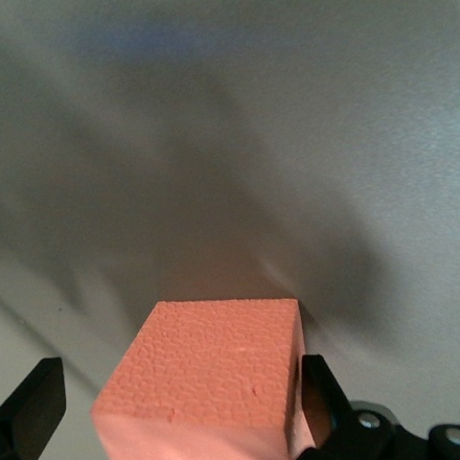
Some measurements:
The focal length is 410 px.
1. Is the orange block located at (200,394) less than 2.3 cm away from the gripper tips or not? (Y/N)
N
